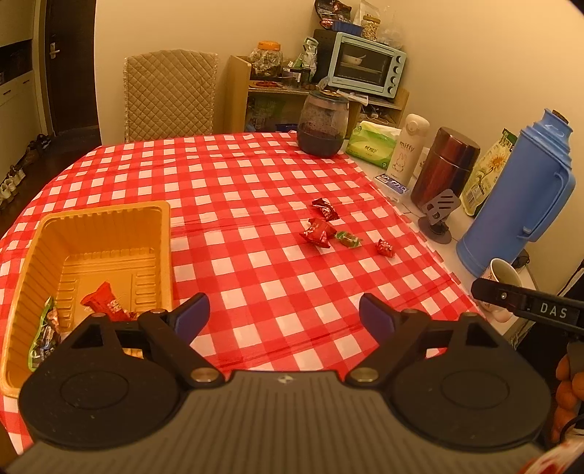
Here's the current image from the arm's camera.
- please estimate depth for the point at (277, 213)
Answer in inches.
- The camera is 19.0 inches from the point at (277, 213).
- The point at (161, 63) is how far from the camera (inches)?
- It's roughly 37.1 inches from the lens.
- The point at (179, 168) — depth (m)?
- Somewhere near 0.544 metres.
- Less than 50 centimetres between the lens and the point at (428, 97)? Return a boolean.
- false
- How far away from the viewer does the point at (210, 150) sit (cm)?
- About 63.2 centimetres from the camera.
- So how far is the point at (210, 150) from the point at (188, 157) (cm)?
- Just about 6.4 centimetres.
